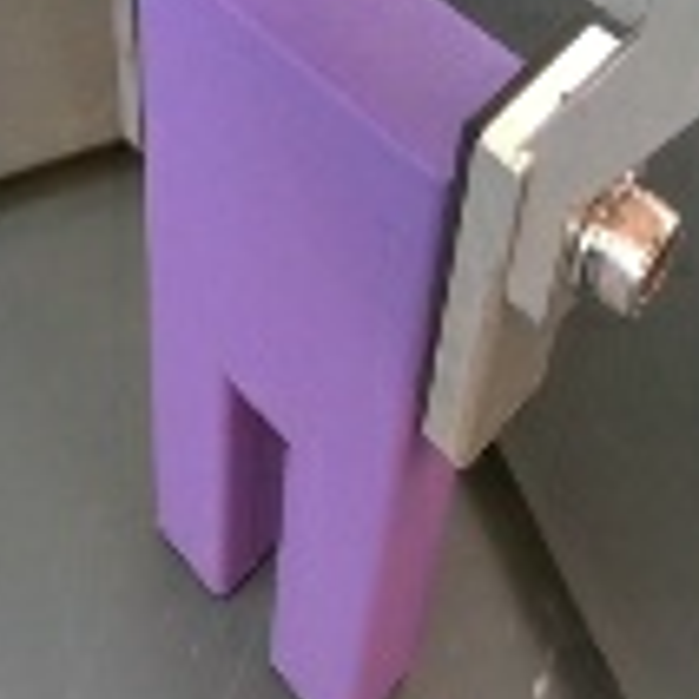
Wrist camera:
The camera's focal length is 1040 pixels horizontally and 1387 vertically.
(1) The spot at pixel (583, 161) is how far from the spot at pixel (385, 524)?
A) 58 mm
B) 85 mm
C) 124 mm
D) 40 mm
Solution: A) 58 mm
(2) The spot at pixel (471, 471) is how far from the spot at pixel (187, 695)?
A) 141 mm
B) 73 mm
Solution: B) 73 mm
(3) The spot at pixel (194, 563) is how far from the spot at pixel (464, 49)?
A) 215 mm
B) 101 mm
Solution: B) 101 mm
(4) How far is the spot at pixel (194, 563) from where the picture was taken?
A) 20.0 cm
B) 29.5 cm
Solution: A) 20.0 cm
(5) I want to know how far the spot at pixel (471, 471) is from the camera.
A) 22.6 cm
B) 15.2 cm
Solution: A) 22.6 cm
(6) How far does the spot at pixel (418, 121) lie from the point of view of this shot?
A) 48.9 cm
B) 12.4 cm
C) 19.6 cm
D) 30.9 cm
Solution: B) 12.4 cm
